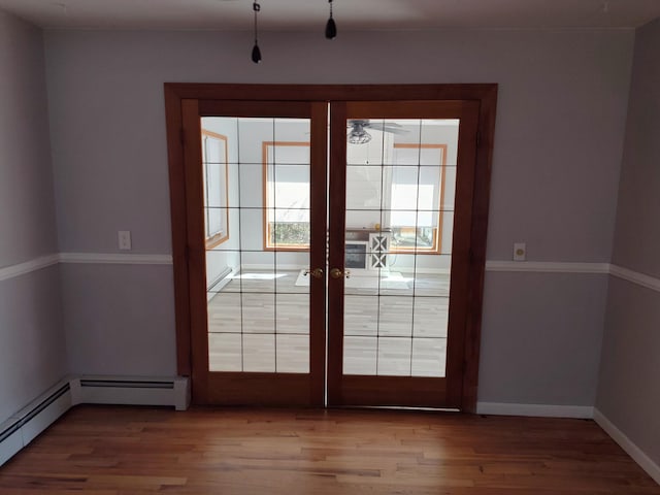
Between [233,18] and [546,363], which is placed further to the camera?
[546,363]

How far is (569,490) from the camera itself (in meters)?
2.10

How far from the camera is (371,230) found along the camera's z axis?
2652 mm

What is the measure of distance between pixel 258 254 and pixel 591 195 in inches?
83.3

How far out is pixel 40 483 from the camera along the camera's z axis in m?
2.10

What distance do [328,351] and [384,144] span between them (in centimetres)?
141

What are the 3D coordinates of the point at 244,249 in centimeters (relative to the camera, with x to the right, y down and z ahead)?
(-56, 1, 272)

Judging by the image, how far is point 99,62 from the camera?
251cm

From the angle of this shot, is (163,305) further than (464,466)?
Yes

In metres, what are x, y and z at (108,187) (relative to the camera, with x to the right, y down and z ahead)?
(-1.41, -0.39, 2.62)

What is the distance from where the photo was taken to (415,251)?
8.77ft

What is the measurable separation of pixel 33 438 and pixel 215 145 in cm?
206

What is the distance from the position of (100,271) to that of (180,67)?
1.41 m

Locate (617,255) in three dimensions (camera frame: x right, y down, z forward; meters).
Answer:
(1.75, 0.05, 2.51)

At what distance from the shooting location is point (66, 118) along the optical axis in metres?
2.57

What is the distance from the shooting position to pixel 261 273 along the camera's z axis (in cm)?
276

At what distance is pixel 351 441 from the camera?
2.46 metres

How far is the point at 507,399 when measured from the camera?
9.05ft

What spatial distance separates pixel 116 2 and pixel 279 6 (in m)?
0.83

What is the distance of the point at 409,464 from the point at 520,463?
2.05ft
